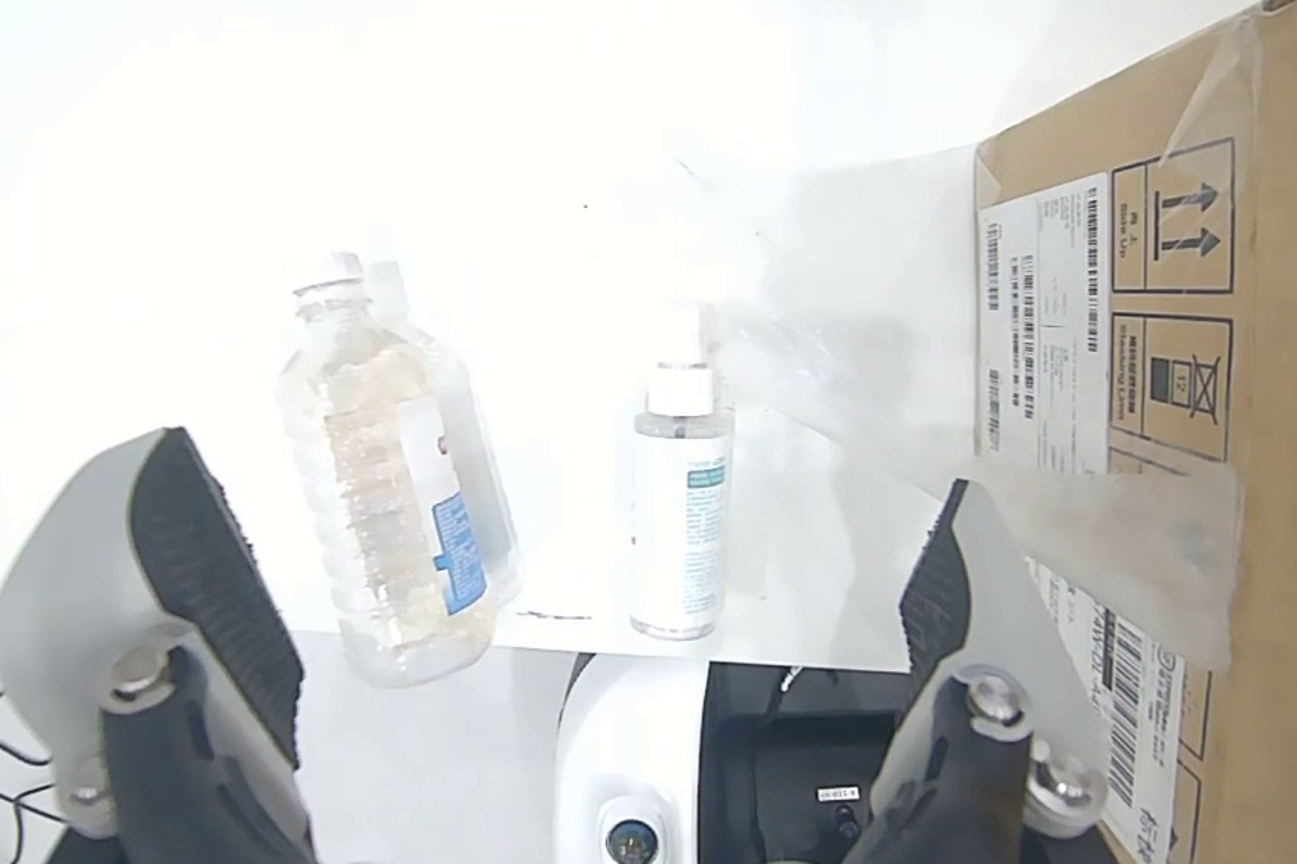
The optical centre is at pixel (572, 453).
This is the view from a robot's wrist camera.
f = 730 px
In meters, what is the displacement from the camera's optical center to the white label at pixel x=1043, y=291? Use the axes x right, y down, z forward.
(0.148, -0.053, 0.231)
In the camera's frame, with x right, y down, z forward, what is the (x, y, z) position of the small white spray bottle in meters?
(0.040, -0.007, 0.299)
